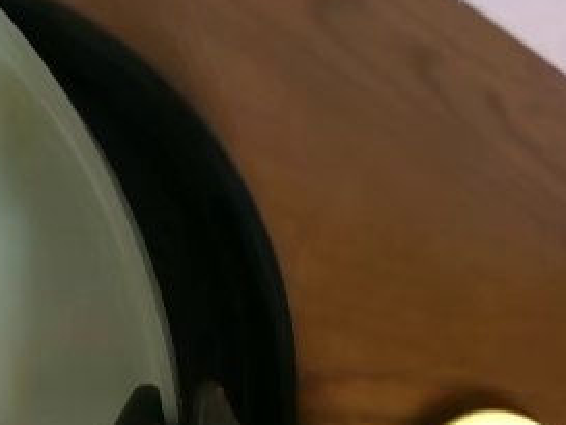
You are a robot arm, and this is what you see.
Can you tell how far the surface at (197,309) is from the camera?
34.1 centimeters
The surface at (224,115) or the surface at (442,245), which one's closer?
the surface at (224,115)
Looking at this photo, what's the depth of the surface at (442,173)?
48.7 centimeters
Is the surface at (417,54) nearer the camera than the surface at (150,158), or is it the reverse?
the surface at (150,158)
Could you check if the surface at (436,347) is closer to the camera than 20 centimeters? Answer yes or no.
no
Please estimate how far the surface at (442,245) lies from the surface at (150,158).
21.7 centimeters
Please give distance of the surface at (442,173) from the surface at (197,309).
22.3 centimeters
